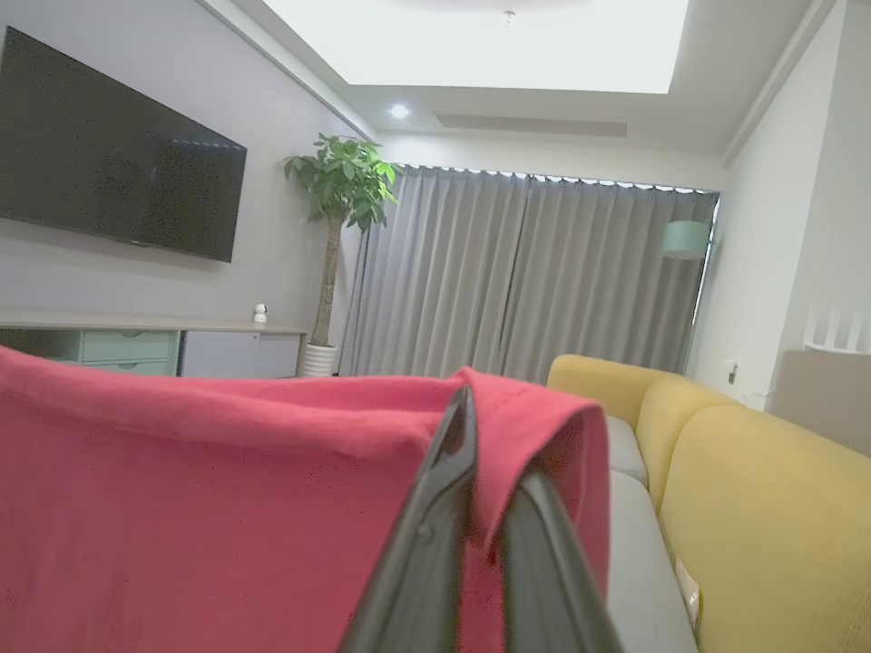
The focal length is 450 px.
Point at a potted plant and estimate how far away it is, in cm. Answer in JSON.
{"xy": [338, 180], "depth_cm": 323.8}
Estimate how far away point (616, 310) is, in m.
3.668
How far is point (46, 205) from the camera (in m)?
1.841
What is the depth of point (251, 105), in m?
2.826
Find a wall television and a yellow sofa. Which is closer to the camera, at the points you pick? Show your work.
Wall television: at (107, 164), depth ≈ 203.3 cm
Yellow sofa: at (806, 507), depth ≈ 61.6 cm
Depths: 61.6 < 203.3
Closer: yellow sofa
